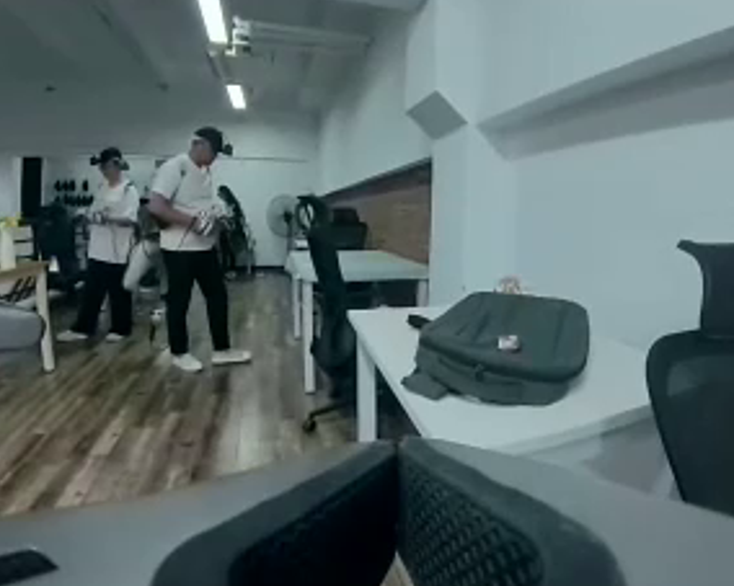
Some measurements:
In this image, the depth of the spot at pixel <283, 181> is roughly 561.7 cm.
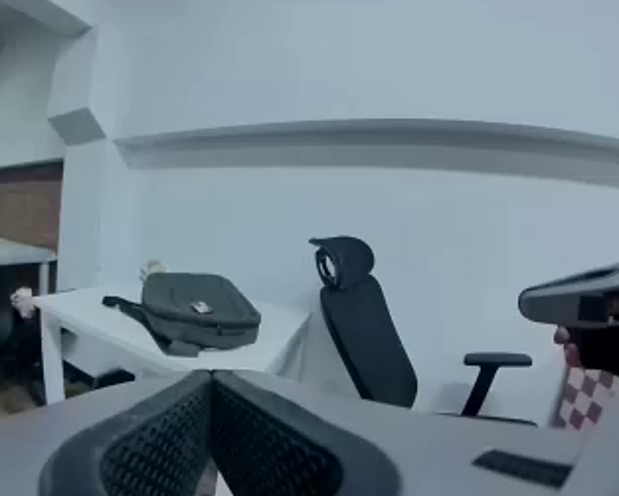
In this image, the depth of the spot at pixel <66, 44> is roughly 110.0 cm.
